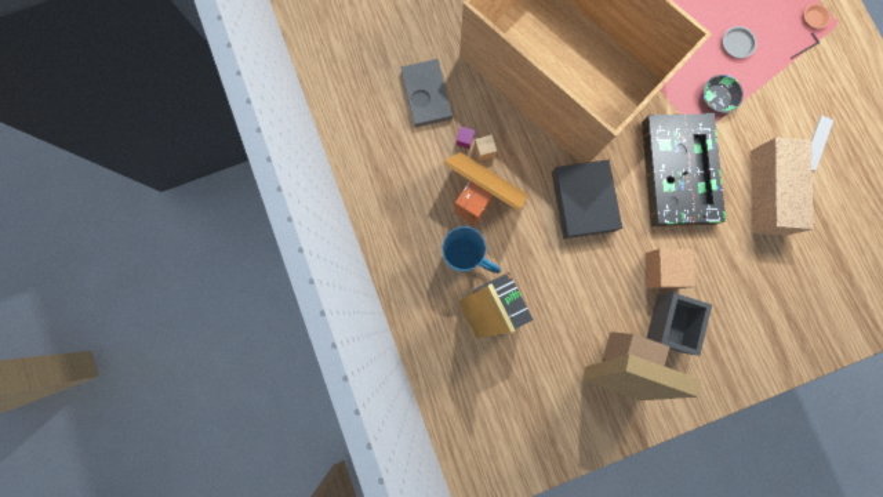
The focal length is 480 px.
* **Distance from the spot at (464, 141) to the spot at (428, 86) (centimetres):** 13
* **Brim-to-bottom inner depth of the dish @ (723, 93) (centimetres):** 2
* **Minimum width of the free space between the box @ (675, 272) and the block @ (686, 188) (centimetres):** 5
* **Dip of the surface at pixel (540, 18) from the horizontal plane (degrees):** 0
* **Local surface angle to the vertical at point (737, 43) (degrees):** 89
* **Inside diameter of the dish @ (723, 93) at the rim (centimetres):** 7
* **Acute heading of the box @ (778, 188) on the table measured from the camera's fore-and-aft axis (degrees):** 3
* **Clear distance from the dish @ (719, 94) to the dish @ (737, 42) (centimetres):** 5
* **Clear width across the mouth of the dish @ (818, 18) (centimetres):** 5
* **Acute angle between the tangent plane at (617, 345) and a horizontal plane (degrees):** 90
